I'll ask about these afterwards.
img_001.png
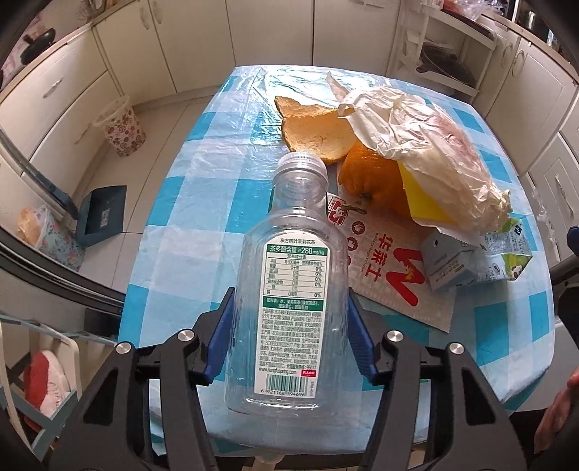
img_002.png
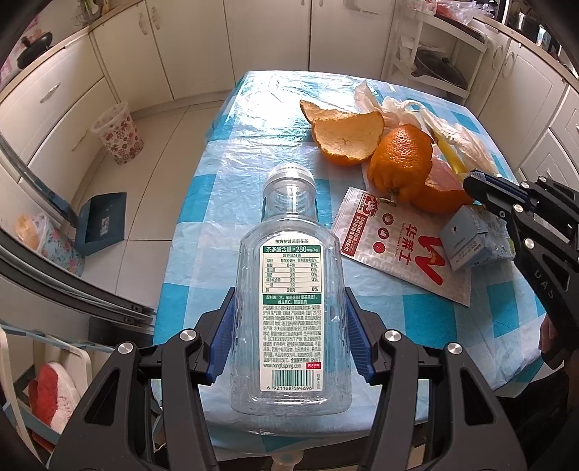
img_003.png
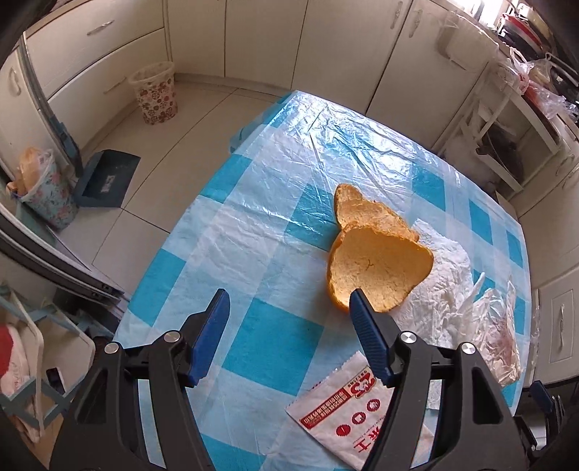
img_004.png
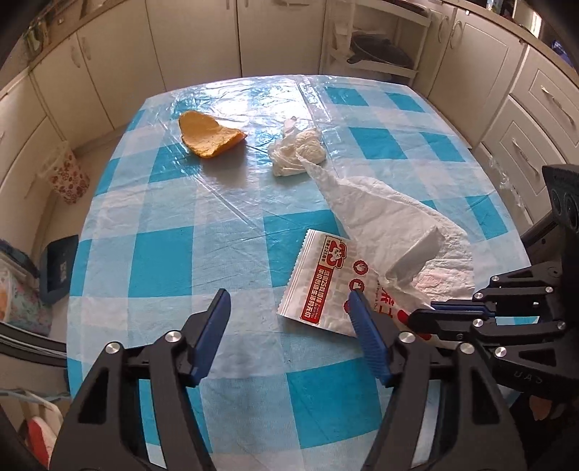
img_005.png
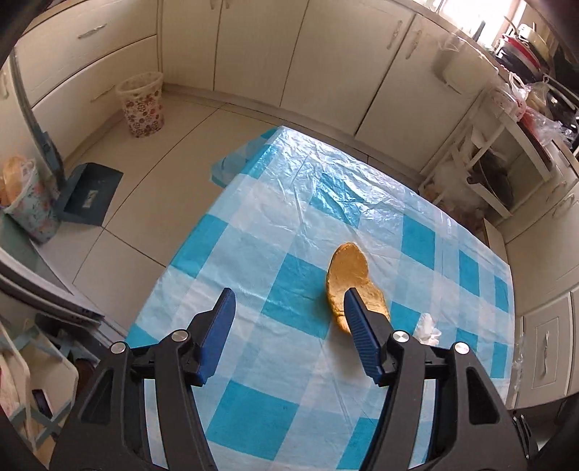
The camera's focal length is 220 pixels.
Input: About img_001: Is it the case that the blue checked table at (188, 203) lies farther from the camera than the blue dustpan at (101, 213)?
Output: no
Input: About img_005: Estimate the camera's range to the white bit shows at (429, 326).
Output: The white bit shows at (429, 326) sit about 16.5 cm away.
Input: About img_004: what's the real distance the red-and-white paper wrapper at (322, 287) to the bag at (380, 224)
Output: Somewhere around 5.4 cm.
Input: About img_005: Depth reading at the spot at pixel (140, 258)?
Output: That's 55.5 cm.
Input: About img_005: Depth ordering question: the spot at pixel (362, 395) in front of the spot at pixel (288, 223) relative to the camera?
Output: yes
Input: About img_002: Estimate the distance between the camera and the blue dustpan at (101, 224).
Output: The camera is 67.4 cm from the blue dustpan at (101, 224).
